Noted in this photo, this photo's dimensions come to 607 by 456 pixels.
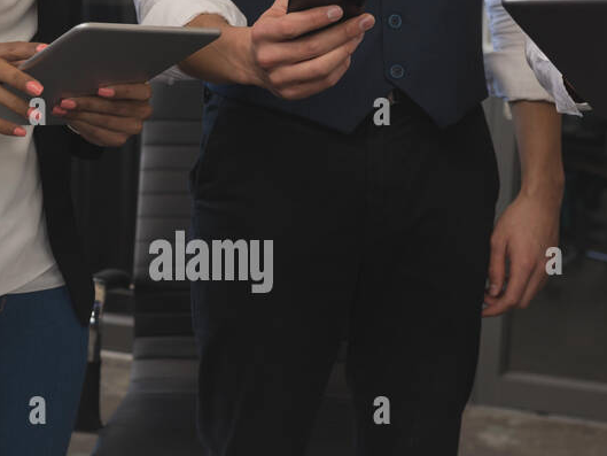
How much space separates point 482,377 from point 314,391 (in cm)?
255

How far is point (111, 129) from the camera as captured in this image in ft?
4.55

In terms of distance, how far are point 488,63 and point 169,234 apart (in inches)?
34.5

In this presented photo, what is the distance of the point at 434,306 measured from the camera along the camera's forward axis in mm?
1605

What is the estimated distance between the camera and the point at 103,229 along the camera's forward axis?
454cm

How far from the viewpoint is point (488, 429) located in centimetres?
388

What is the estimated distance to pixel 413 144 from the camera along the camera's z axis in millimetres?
1559

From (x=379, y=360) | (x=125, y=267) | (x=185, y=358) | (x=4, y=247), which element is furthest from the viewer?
(x=125, y=267)

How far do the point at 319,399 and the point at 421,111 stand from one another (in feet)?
1.21

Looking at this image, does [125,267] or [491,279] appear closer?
[491,279]

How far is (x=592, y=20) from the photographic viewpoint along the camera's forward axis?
3.77ft

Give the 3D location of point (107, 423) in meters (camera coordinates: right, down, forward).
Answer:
(-0.32, 0.32, 2.17)

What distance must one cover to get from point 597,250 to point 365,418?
261 cm

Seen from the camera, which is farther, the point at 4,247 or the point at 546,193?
the point at 546,193

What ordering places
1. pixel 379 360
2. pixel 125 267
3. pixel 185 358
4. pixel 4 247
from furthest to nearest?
pixel 125 267
pixel 185 358
pixel 379 360
pixel 4 247

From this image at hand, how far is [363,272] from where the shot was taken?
62.8 inches

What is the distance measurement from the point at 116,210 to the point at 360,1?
3284 millimetres

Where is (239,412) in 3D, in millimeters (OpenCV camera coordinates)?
(-77, 222, 1589)

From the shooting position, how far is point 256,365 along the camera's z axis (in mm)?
1581

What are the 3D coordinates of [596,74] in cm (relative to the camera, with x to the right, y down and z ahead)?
(27, -14, 125)

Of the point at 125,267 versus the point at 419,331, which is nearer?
the point at 419,331

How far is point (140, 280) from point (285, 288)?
927 millimetres

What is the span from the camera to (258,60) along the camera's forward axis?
54.1 inches
